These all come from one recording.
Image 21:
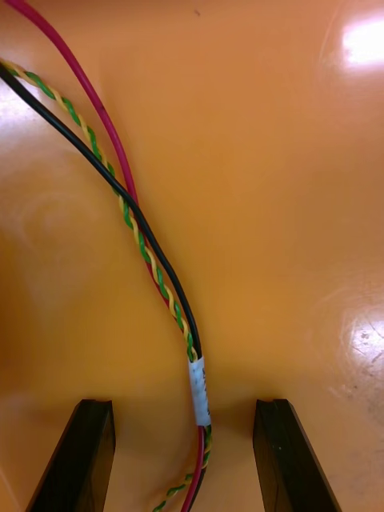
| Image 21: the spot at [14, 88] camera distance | 0.070 m |
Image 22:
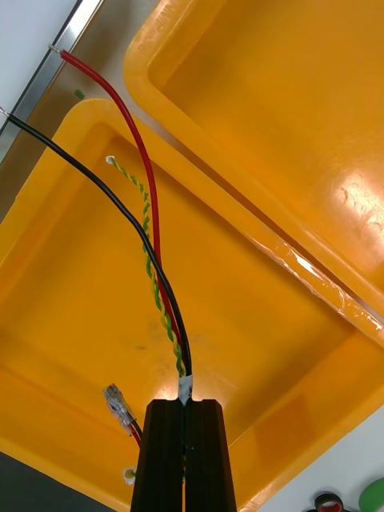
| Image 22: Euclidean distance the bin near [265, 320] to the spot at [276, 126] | 0.183 m |
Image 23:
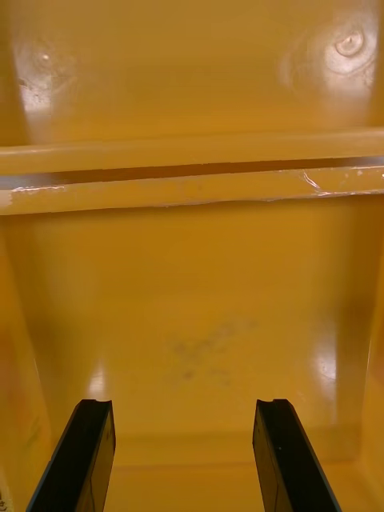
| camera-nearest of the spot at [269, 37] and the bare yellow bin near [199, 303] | the spot at [269, 37] |
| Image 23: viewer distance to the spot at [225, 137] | 0.170 m |
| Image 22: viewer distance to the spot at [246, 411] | 0.355 m |
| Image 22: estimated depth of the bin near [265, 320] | 0.319 m |
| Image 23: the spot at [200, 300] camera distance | 0.264 m |
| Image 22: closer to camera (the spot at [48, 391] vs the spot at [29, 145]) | the spot at [29, 145] |
